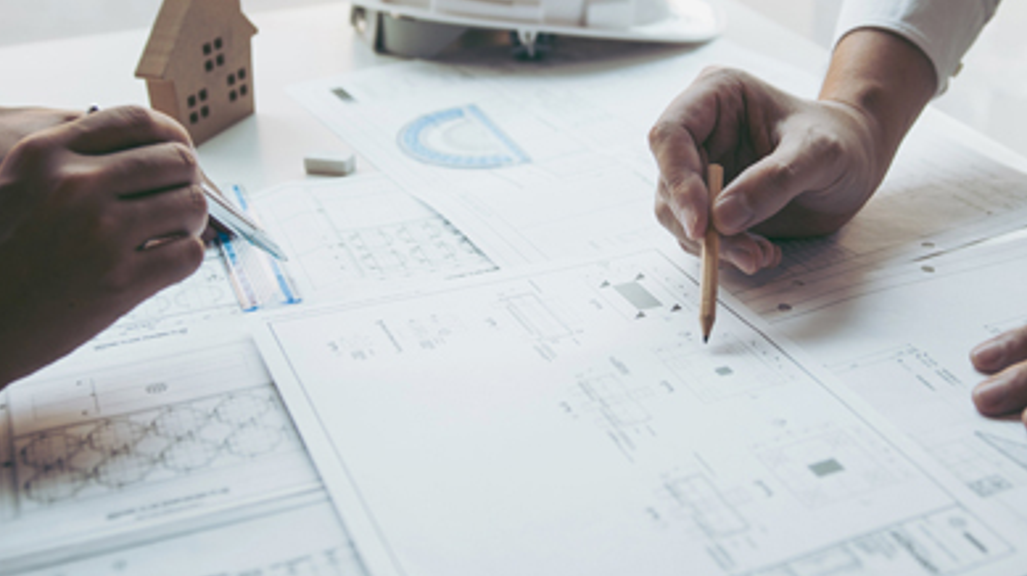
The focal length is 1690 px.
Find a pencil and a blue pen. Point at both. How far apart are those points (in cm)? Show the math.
Pencil: at (711, 260), depth ≈ 78.7 cm
Blue pen: at (231, 215), depth ≈ 83.2 cm
Difference across the image ≈ 23.3 cm
Depth difference = 83.2 - 78.7 = 4.5 cm
Distance = √(difference across the image² + depth difference²) = √(23.3² + 4.5²) = 23.7 cm
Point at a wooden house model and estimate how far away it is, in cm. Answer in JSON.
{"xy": [201, 56], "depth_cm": 97.7}
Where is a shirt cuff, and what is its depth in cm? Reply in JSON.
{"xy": [914, 6], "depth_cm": 93.0}
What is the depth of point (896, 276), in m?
0.826
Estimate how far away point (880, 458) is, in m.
0.702
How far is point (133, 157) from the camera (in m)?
0.754
